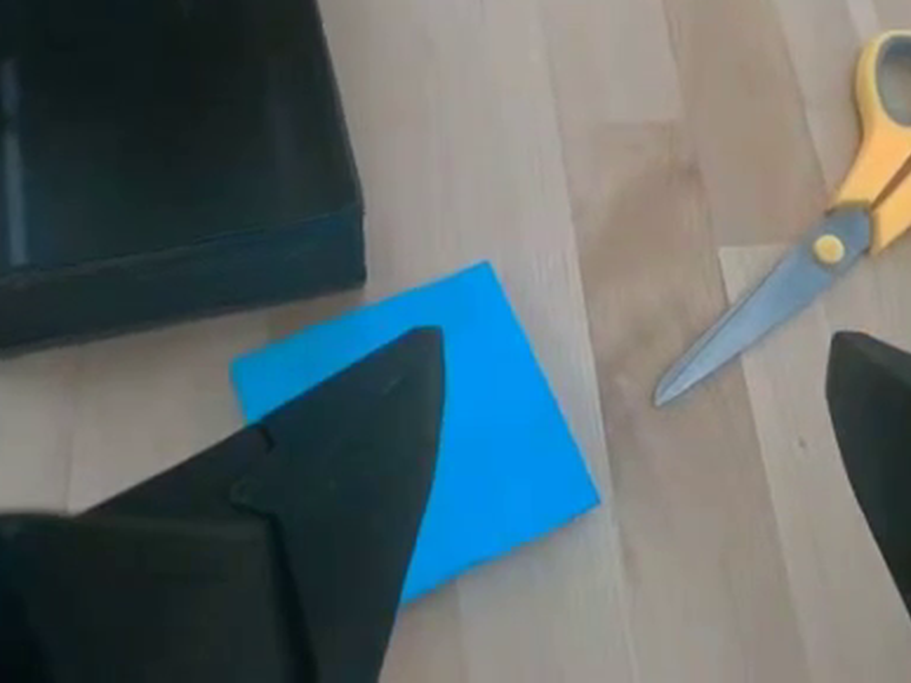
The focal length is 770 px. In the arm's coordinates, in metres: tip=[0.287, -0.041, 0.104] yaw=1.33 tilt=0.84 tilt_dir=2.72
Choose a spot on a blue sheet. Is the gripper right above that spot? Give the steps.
Blue sheet: pixel (511, 486)
Going straight down, the gripper lands at: (528, 505)
Error right in the image: about -0.005 m
Error up in the image: about 0.005 m
Image right, in the arm's axes = (cos(yaw), sin(yaw)) = (cos(1.33), sin(1.33)) = (0.238, 0.971)
Image up, in the arm's axes = (-sin(yaw), cos(yaw)) = (-0.971, 0.238)
Move = error right * image right + error up * image up = -0.005 * (0.238, 0.971) + 0.005 * (-0.971, 0.238) = (-0.006, -0.004) m
Goal = tip + move = (0.287, -0.041) + (-0.006, -0.004) = (0.281, -0.045) m
Length of the move = sqrt((-0.006)^2 + (-0.004)^2) = 0.007 m
Lined up (within 0.02 m)? 0.007 < 0.02, so yes
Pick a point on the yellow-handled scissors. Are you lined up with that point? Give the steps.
Yellow-handled scissors: pixel (909, 187)
Going straight down, the gripper lands at: (528, 505)
Error right in the image: about 0.133 m
Error up in the image: about 0.113 m
Image right, in the arm's axes = (cos(yaw), sin(yaw)) = (cos(1.33), sin(1.33)) = (0.238, 0.971)
Image up, in the arm's axes = (-sin(yaw), cos(yaw)) = (-0.971, 0.238)
Move = error right * image right + error up * image up = 0.133 * (0.238, 0.971) + 0.113 * (-0.971, 0.238) = (-0.078, 0.156) m
Goal = tip + move = (0.287, -0.041) + (-0.078, 0.156) = (0.209, 0.115) m
Length of the move = sqrt((-0.078)^2 + 0.156^2) = 0.174 m
Lined up (within 0.02 m)? 0.174 >= 0.02, so no
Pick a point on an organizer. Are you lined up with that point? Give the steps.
Organizer: pixel (100, 10)
Going straight down, the gripper lands at: (528, 505)
Error right in the image: about -0.132 m
Error up in the image: about 0.132 m
Image right, in the arm's axes = (cos(yaw), sin(yaw)) = (cos(1.33), sin(1.33)) = (0.238, 0.971)
Image up, in the arm's axes = (-sin(yaw), cos(yaw)) = (-0.971, 0.238)
Move = error right * image right + error up * image up = -0.132 * (0.238, 0.971) + 0.132 * (-0.971, 0.238) = (-0.160, -0.097) m
Goal = tip + move = (0.287, -0.041) + (-0.160, -0.097) = (0.127, -0.138) m
Length of the move = sqrt((-0.160)^2 + (-0.097)^2) = 0.187 m
Lined up (within 0.02 m)? 0.187 >= 0.02, so no
